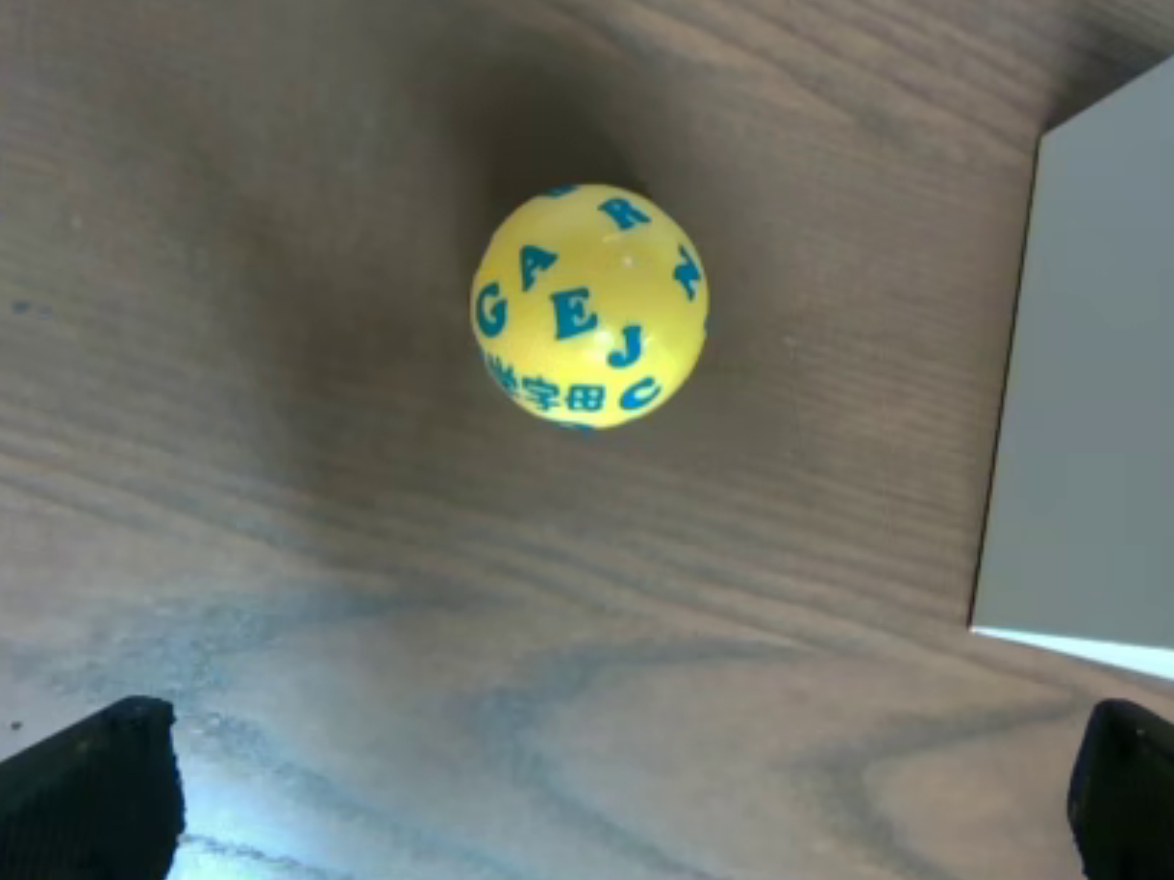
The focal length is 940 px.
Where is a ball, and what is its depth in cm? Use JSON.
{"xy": [589, 287], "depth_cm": 23.1}
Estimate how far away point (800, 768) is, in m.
0.296
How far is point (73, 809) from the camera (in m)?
0.078
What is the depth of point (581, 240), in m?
0.233
